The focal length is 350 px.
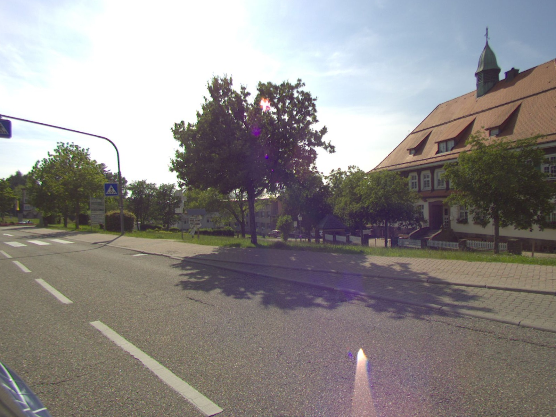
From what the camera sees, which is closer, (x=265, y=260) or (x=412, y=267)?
(x=412, y=267)

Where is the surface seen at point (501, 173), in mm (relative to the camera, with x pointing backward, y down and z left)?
(-20595, -2057, -13518)

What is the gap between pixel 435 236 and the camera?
34.7 meters

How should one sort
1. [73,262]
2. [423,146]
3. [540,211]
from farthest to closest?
[423,146] → [540,211] → [73,262]

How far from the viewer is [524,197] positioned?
2248 cm

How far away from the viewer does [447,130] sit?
3972 cm

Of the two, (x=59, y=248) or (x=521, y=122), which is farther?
(x=521, y=122)

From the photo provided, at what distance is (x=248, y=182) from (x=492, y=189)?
18.0 m

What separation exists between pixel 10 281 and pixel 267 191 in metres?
8.86

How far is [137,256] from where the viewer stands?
12.7 meters

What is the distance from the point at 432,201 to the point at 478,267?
33.1 meters

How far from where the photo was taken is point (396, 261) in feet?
28.3

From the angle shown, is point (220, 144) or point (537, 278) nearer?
point (537, 278)

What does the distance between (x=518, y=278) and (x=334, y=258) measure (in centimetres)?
434

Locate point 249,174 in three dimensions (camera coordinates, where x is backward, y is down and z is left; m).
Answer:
(-11.56, -1.09, 0.95)

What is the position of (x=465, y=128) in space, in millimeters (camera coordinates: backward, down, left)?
(-36132, -8250, -19787)

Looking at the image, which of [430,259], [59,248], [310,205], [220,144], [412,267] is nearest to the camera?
[412,267]

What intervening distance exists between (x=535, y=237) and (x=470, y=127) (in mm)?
13875

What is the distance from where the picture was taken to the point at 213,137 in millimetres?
12898

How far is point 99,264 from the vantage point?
10.5 metres

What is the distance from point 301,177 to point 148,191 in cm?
4847

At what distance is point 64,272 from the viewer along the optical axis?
29.9 ft

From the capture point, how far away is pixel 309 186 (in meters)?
13.4
